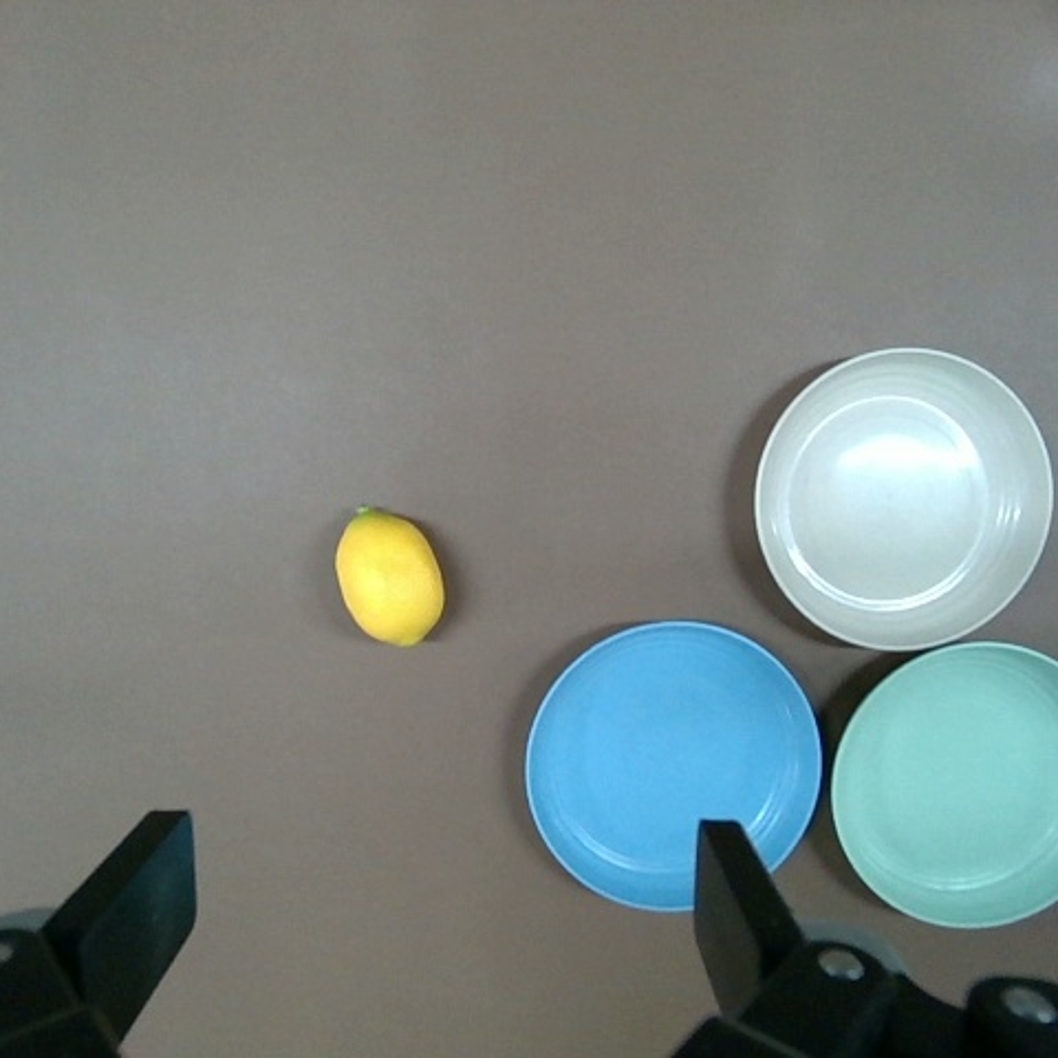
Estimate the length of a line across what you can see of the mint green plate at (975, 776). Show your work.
Real size ≈ 19.3 cm
Opposite edges: (976, 644), (976, 926)
Size in the image = 926 - 644 = 282 px
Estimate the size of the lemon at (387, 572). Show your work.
Real size ≈ 9.0 cm
Opposite edges: (366, 508), (411, 644)
Size in the image = sqrt((411 - 366)^2 + (644 - 508)^2) = 143 px
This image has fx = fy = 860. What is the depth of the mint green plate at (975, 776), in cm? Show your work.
Distance from the camera = focal length * real size / size in the image = 860 * 19.3 / 282 = 58.9 cm
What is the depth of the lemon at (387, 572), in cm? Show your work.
Distance from the camera = focal length * real size / size in the image = 860 * 9.0 / 143 = 54.1 cm
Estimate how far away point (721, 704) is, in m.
0.58
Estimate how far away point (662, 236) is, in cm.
56.6
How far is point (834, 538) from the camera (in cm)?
57.1
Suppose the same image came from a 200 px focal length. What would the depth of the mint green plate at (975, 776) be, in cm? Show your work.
Distance from the camera = focal length * real size / size in the image = 200 * 19.3 / 282 = 13.7 cm
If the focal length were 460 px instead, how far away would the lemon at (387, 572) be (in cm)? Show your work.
Distance from the camera = focal length * real size / size in the image = 460 * 9.0 / 143 = 29.0 cm
